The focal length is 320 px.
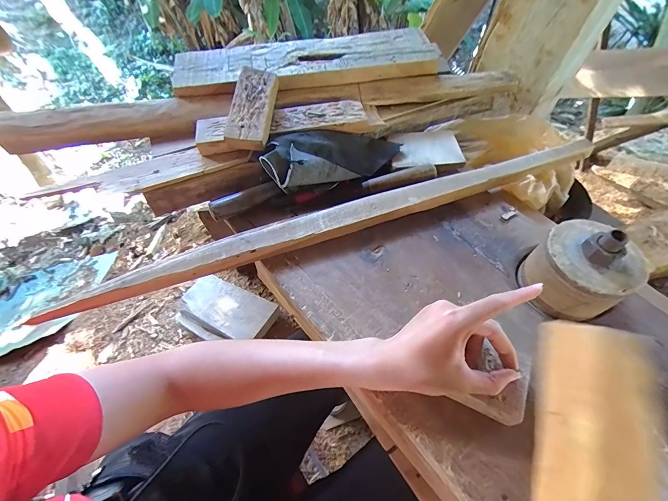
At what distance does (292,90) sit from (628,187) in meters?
1.768

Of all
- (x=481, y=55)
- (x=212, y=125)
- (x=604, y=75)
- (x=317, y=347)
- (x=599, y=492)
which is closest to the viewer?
(x=599, y=492)

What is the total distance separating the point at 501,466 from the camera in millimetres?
312

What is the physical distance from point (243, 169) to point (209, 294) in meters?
0.838

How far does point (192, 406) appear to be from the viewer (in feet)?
1.171

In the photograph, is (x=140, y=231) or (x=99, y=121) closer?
(x=99, y=121)

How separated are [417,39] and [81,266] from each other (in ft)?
6.763

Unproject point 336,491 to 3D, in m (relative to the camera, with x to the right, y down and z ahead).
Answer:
(0.003, 0.365, 0.481)

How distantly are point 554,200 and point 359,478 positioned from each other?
1.871ft

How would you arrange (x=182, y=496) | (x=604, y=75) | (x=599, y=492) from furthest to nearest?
(x=604, y=75), (x=182, y=496), (x=599, y=492)

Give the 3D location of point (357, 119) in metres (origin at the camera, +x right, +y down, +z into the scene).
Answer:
(0.038, -0.213, 0.517)

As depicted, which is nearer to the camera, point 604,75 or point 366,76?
point 366,76

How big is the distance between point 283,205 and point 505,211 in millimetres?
341

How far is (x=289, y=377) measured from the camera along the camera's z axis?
0.331m

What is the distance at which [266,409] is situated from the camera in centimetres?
48.3

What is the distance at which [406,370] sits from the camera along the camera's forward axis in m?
0.303

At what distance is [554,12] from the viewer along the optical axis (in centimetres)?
51.4

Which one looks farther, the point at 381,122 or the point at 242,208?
the point at 381,122

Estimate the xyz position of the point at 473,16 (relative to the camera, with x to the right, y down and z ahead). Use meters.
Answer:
(0.333, -0.561, 0.762)

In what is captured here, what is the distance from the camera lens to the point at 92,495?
37.6 centimetres

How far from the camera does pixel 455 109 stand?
0.589 meters

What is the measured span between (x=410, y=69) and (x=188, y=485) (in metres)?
0.721

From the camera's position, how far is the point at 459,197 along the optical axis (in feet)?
1.625
